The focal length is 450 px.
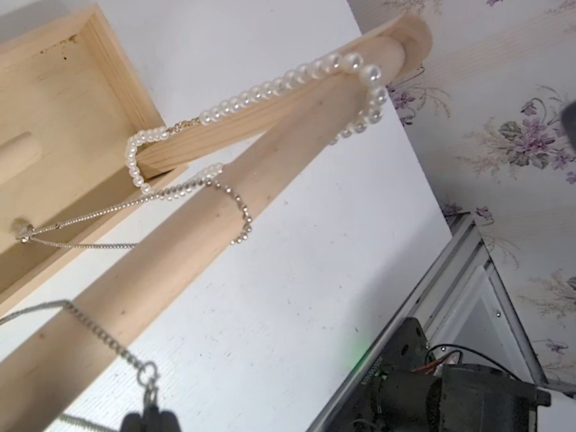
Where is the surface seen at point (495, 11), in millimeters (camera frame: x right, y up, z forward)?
(242, 240, 642)

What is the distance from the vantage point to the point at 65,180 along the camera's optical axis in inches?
13.14

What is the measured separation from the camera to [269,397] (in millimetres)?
467

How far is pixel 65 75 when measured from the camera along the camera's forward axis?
1.121 feet

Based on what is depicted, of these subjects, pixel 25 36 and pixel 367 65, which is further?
pixel 25 36

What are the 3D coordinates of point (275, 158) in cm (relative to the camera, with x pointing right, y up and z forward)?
(-0.5, 1.8, 15.5)

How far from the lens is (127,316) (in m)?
0.112

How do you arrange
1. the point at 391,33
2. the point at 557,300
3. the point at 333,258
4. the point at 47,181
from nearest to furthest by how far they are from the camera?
the point at 391,33 → the point at 47,181 → the point at 333,258 → the point at 557,300

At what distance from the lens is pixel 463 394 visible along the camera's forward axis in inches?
19.47

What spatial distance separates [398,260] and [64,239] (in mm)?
440

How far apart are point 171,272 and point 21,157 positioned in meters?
0.115

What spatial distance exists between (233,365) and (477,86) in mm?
488

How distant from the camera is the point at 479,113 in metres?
0.713

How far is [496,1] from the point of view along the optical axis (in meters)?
0.637

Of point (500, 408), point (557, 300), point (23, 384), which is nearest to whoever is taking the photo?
point (23, 384)

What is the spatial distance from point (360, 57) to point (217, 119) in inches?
3.37

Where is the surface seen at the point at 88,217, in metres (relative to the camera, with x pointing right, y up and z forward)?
(-0.160, -0.002, 0.341)

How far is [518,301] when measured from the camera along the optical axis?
2.717 feet

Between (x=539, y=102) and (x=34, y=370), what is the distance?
27.53 inches

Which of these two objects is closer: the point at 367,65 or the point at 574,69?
the point at 367,65

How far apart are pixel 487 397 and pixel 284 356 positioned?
174 mm

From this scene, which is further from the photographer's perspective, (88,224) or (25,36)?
(88,224)

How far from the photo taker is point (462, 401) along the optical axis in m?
0.492
